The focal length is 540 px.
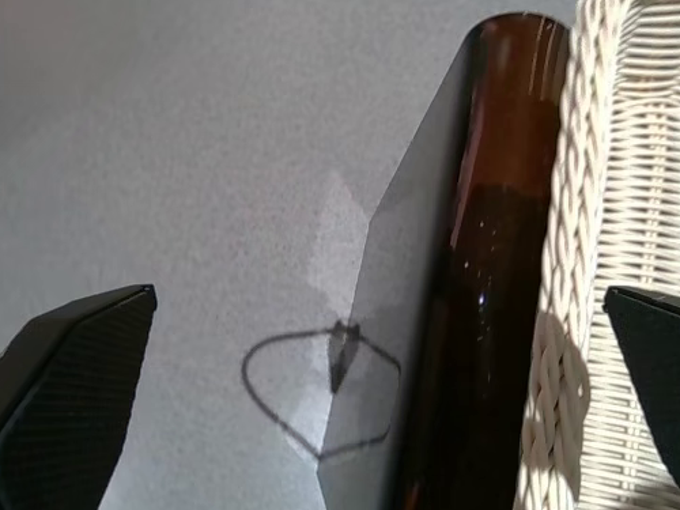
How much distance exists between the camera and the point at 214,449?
0.56 meters

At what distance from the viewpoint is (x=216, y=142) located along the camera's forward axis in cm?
63.9

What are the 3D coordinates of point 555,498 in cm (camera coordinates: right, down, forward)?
(6.3, 7.1, 15.5)

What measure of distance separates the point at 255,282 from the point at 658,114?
0.44m

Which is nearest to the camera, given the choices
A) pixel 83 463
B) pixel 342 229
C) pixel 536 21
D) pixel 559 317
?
pixel 83 463

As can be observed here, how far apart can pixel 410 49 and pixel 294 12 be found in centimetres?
15.9

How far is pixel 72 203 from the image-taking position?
0.64 meters

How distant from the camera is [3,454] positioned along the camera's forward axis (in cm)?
6.0

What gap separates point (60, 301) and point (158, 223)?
144 millimetres

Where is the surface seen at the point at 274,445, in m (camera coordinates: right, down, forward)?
(-0.070, 0.203, 0.564)

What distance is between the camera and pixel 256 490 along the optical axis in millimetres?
555

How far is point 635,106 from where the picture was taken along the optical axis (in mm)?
231

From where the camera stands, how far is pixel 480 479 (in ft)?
0.61

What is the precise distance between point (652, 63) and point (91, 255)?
585 mm

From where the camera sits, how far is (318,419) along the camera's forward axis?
22.21 inches

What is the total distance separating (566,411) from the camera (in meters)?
0.16

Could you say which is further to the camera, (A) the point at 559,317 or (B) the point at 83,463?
(A) the point at 559,317

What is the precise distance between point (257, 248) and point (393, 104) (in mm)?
233

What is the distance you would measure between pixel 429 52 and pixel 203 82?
282mm

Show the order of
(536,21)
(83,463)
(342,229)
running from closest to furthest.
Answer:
(83,463)
(536,21)
(342,229)

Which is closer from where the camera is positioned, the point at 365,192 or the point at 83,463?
the point at 83,463

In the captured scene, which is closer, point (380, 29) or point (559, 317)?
point (559, 317)

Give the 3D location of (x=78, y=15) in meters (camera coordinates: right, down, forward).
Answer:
(-0.361, -0.331, 0.712)
